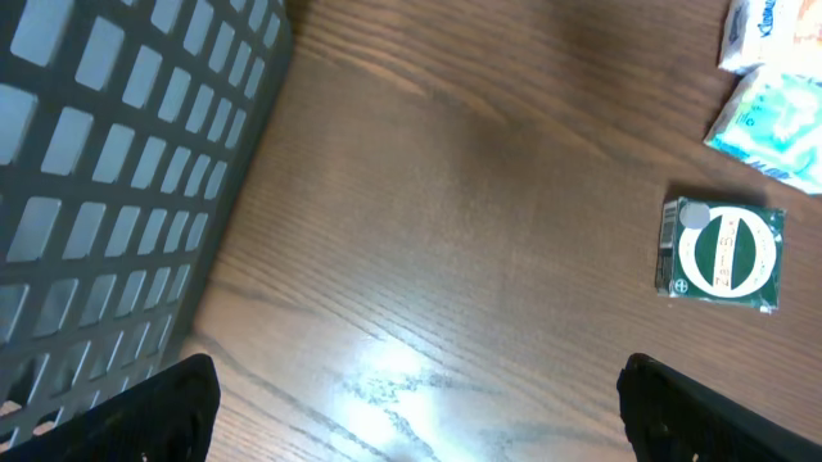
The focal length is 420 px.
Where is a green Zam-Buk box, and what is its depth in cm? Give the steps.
Pixel: (721, 238)
Edge pixels: (714, 302), (727, 204)
Size in the image = √((727 - 714)² + (302 - 204)²) = 99 px
Physical size ≈ 6.1 cm
Depth = focal length × physical size / size in the image = 420 × 6.1 / 99 = 25.9 cm
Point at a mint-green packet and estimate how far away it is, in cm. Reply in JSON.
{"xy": [766, 130], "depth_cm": 25.2}
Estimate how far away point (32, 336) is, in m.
0.171
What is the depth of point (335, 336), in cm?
31.0
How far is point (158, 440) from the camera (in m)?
0.075
